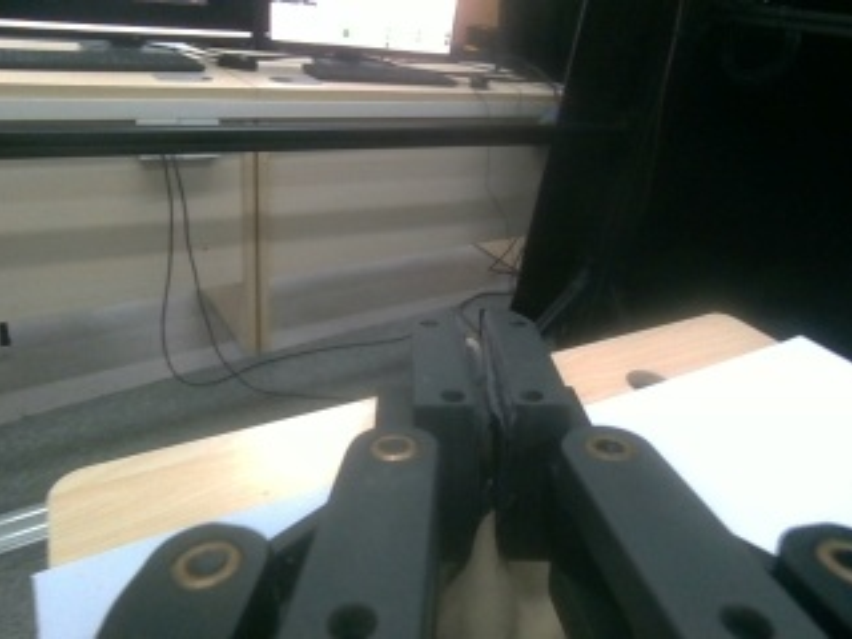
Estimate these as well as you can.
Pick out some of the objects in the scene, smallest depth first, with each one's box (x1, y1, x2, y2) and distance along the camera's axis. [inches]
- wooden desk: [48, 314, 772, 567], 15.3 in
- black cable: [160, 157, 346, 402], 49.4 in
- black cable: [719, 24, 801, 85], 54.1 in
- black keyboard: [304, 59, 458, 85], 60.7 in

